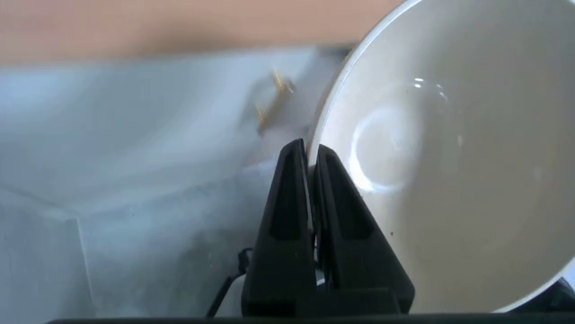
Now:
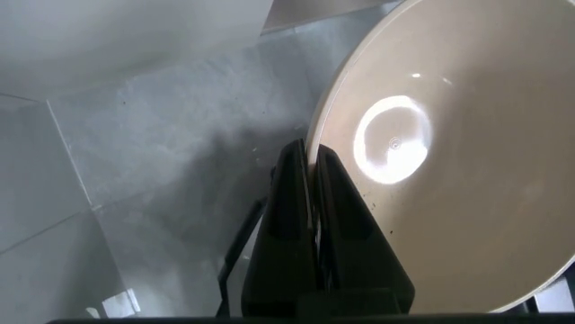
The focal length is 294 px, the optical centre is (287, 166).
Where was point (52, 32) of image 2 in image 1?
[132, 183]
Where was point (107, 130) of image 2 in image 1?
[117, 236]
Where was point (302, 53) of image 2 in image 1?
[263, 181]
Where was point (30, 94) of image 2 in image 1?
[82, 212]
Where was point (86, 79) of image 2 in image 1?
[122, 202]
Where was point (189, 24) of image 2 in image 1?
[197, 174]
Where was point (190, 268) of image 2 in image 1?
out of view
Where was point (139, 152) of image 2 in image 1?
[139, 253]
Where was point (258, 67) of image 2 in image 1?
[232, 191]
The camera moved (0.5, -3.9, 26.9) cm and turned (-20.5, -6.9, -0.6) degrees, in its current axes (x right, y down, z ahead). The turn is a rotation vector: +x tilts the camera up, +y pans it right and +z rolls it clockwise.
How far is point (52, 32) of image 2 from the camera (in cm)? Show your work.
In image 1: (132, 183)
Lens distortion: small
Without the rotation = (132, 183) rotated by (20.5, 6.9, 0.6) degrees = (170, 75)
Shift in x = 170 - 52 = 118 px
Pixels from centre = 170 - 287 = -117 px
Depth = (focal length * move right - pixels from centre * move ahead) / shift = (294 * 0.5 - (-117) * 26.9) / 118 = (147 - (-3147.3)) / 118 = 3294.3 / 118 = 27.9 cm
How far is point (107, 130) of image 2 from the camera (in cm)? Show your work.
In image 1: (117, 236)
Lens distortion: small
Without the rotation = (117, 236) rotated by (20.5, 6.9, 0.6) degrees = (164, 127)
Shift in x = 164 - 107 = 57 px
Pixels from centre = 164 - 287 = -123 px
Depth = (focal length * move right - pixels from centre * move ahead) / shift = (294 * 0.5 - (-123) * 26.9) / 57 = (147 - (-3308.7)) / 57 = 3455.7 / 57 = 60.6 cm
